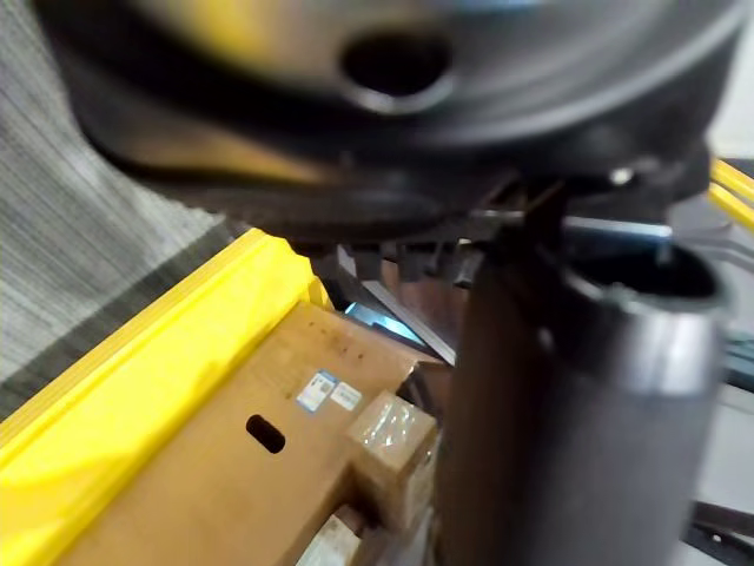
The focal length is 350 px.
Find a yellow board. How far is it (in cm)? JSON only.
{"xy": [74, 445], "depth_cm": 45.8}
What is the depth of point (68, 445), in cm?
45.4
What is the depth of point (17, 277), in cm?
54.3
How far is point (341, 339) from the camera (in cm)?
56.5
